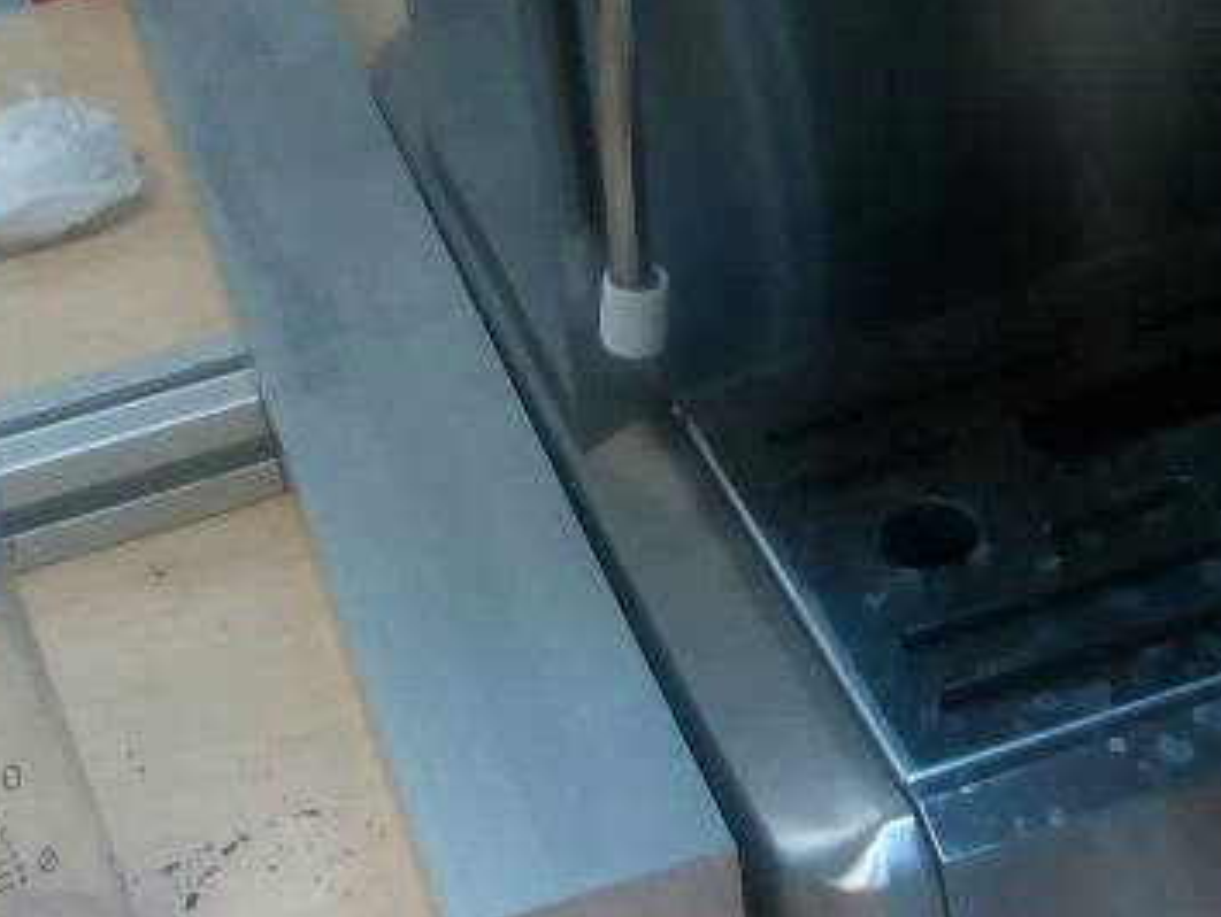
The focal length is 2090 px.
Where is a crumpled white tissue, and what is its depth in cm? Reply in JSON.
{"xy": [36, 167], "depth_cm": 57.1}
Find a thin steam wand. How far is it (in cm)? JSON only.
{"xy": [622, 132], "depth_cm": 37.6}
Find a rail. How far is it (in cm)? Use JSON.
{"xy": [139, 456], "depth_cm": 48.4}
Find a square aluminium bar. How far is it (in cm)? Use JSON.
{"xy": [460, 615], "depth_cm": 40.0}
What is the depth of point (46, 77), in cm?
65.2
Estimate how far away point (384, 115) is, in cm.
53.0
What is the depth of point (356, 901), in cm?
41.9
